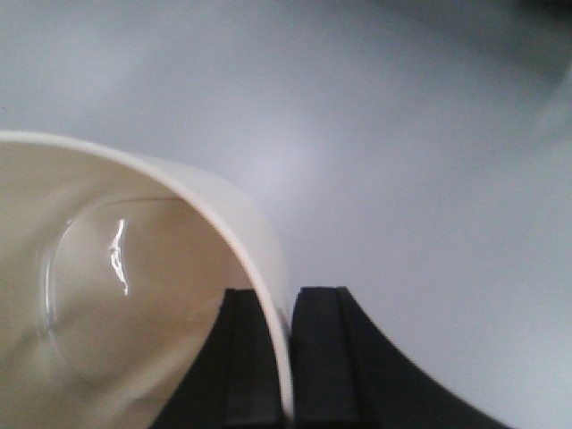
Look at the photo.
Query: pixel (x=171, y=316) further than 100 mm from cam
True or false?
Result: true
Query: Estimate the camera's range to the white bin seen at (x=125, y=296). Measure in mm.
Result: Maybe 177 mm.
Query: Check whether the distance from the camera to pixel (x=397, y=356) is below 200 mm. True or false?
Result: true
Query: Is pixel (x=13, y=301) at less than 280 mm from the camera? True or false?
Result: true
Query: Using depth, how far is pixel (x=213, y=376) from pixel (x=171, y=316) in mm?
Result: Roughly 102 mm in a straight line.
